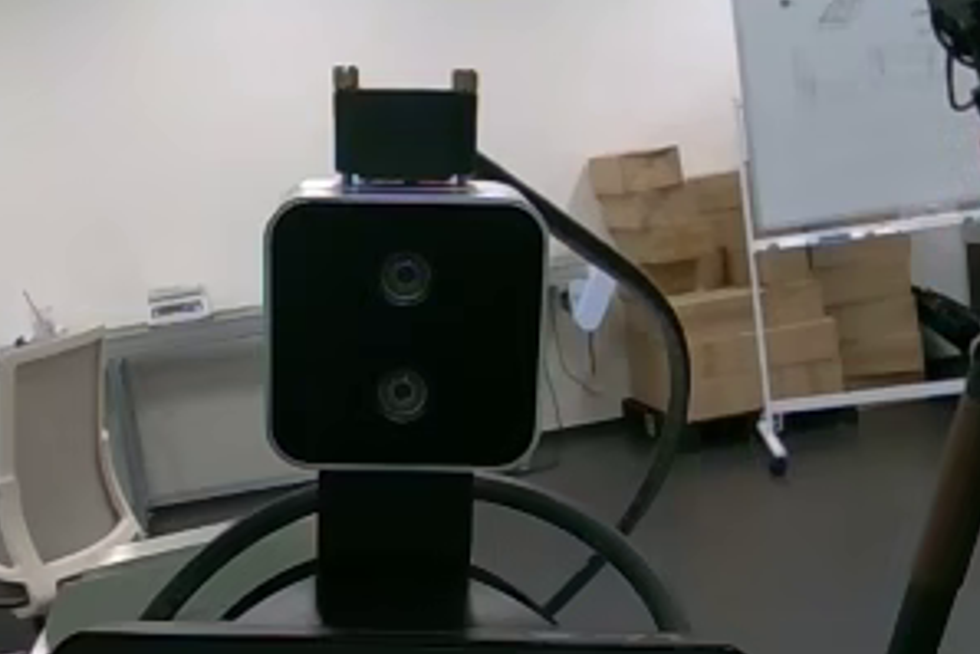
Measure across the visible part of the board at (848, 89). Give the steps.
Physical span ≈ 68.3 cm
Opposite edges: (744, 102), (947, 77)
Span in the image = sqrt((947 - 744)^2 + (102 - 77)^2) = 205 px
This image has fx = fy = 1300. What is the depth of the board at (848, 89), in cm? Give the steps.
Depth = focal length * physical span / span in the image = 1300 * 68.3 / 205 = 433.1 cm
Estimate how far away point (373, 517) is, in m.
0.212
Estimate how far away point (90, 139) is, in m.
5.175
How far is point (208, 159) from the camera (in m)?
5.207
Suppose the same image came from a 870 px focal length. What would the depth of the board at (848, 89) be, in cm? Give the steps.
Depth = focal length * physical span / span in the image = 870 * 68.3 / 205 = 289.9 cm
